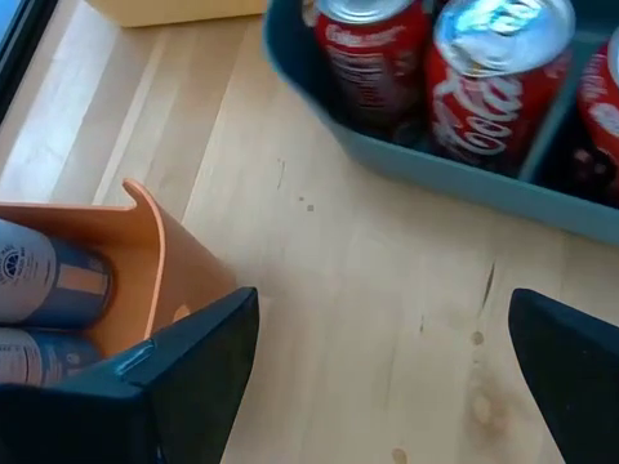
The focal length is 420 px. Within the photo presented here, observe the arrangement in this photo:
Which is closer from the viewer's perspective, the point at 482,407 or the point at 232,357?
the point at 232,357

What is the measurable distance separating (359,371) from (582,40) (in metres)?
0.28

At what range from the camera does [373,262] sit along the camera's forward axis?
11.54 inches

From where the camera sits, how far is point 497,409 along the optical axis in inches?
9.70

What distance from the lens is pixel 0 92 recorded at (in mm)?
437

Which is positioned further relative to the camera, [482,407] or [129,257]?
[129,257]

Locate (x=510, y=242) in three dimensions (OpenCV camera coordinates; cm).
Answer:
(13.5, 0.7, 27.2)

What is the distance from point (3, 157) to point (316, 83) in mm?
337

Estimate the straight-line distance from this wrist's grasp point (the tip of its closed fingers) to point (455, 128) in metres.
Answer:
0.15

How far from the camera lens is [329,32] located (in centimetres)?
21.3

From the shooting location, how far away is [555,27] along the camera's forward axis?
17.6 centimetres

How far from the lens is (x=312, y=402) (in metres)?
0.28

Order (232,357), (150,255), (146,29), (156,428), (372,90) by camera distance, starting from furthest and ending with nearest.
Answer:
1. (146,29)
2. (150,255)
3. (372,90)
4. (232,357)
5. (156,428)

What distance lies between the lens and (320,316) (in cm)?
29.2

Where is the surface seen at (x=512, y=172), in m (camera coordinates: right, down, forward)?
(0.128, -0.038, 0.256)

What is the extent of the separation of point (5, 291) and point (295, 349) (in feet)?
0.59

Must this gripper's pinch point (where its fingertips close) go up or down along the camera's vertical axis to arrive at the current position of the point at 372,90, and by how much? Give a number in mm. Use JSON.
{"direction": "up", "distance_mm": 102}

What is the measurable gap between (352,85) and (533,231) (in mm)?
153

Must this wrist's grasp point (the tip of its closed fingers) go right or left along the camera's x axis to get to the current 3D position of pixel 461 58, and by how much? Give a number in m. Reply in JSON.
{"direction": "right", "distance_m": 0.053}

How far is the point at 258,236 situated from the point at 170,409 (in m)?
0.26

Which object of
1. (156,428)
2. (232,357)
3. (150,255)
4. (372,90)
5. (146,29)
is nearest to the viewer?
(156,428)

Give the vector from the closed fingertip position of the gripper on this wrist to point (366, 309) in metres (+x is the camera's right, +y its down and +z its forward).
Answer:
(0.023, 0.034, 0.176)

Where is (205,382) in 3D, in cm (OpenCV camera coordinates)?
(-1.9, 2.8, 7.7)

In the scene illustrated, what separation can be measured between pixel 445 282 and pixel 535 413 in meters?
0.09

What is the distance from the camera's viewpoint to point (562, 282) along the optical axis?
256mm

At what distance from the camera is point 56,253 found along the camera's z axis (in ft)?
0.95
